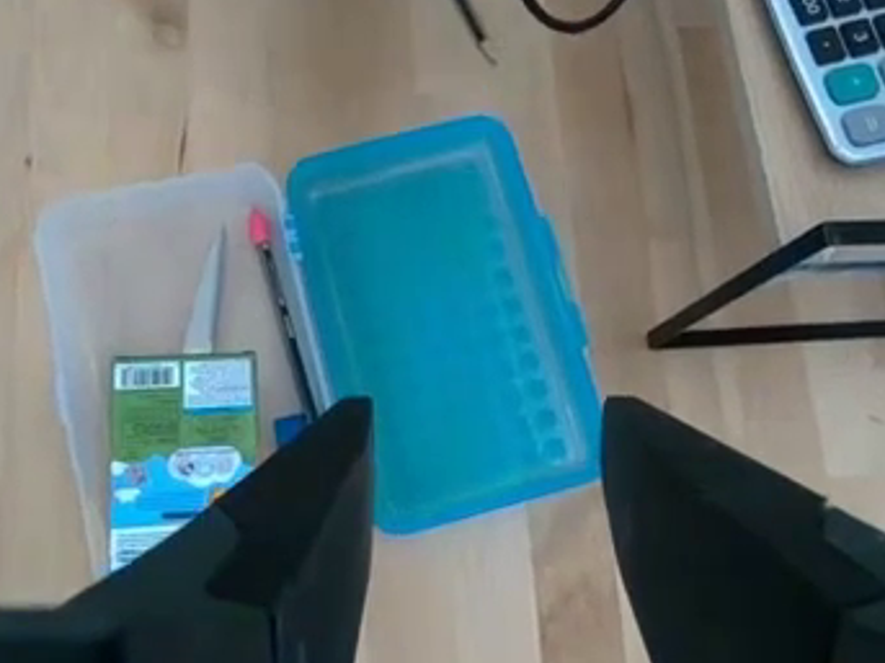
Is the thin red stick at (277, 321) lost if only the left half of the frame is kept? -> no
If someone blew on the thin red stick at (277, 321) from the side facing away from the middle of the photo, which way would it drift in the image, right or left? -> right
